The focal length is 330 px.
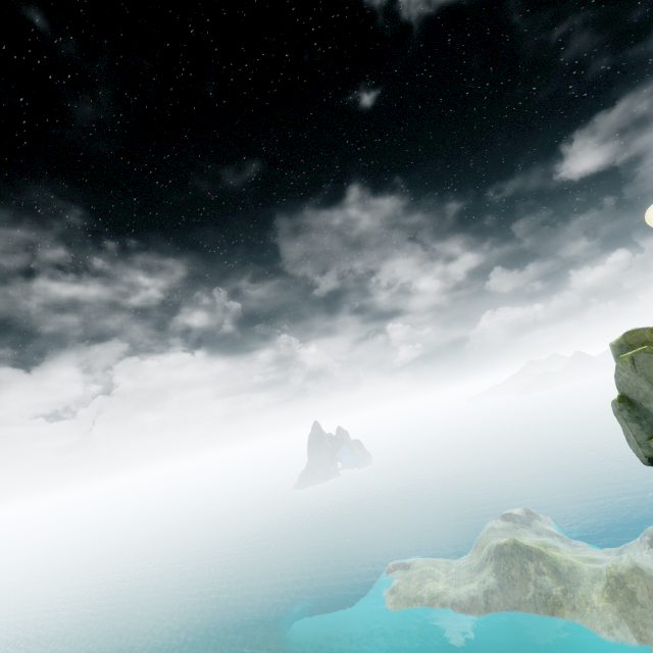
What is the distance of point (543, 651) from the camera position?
1594 inches

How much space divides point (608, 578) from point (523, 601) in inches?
445

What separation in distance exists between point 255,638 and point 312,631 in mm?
15767

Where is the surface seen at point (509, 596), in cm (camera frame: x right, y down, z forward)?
(2642, 3893, 4709)

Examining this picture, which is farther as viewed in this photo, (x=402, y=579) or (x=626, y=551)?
(x=402, y=579)

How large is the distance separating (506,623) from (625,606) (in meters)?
14.6

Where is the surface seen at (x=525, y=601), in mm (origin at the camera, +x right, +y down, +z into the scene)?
(27912, 38477, 45688)

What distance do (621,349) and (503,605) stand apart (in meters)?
50.2

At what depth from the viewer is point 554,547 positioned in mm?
55875

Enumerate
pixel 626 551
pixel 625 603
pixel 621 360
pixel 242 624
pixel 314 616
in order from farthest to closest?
pixel 242 624, pixel 314 616, pixel 626 551, pixel 625 603, pixel 621 360

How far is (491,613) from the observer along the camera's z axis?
46500mm

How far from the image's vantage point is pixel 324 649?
53.6 metres

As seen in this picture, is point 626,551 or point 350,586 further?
point 350,586

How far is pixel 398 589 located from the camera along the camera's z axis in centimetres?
5694

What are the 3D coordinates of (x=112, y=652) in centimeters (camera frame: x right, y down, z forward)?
(-5098, 7775, 7788)

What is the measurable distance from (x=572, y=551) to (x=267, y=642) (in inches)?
2254

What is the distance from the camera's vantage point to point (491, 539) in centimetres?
6019

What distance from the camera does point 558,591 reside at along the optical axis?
146 feet

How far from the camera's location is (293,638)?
5781 centimetres

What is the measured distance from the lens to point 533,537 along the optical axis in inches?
2370

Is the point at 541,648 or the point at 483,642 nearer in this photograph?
the point at 541,648

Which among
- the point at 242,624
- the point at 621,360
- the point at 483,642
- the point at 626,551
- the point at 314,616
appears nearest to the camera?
the point at 621,360

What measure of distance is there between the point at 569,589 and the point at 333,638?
3727 cm
